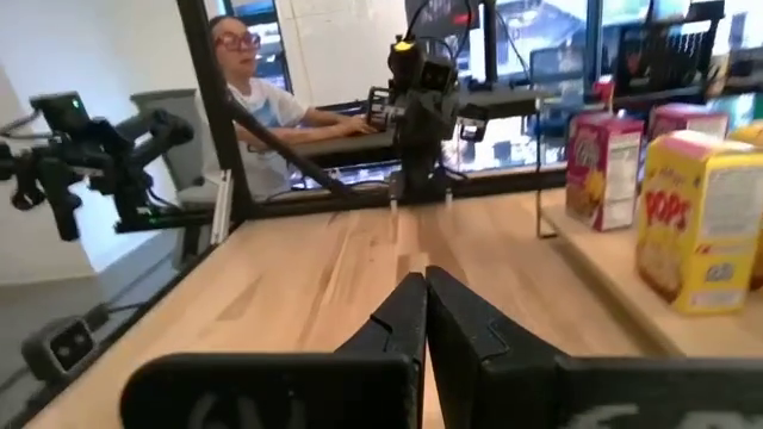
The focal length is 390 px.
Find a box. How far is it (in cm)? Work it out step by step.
Location: (605, 135)
Endpoints: (595, 227), (607, 114)
Apparent span = √((607 − 595)² + (227 − 114)²) = 114 px
Physical span ≈ 12.9 cm
Distance = focal length × physical span / apparent span = 390 × 12.9 / 114 = 44.1 cm
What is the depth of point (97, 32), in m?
2.549
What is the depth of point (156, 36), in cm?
276.0
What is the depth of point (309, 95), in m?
3.029
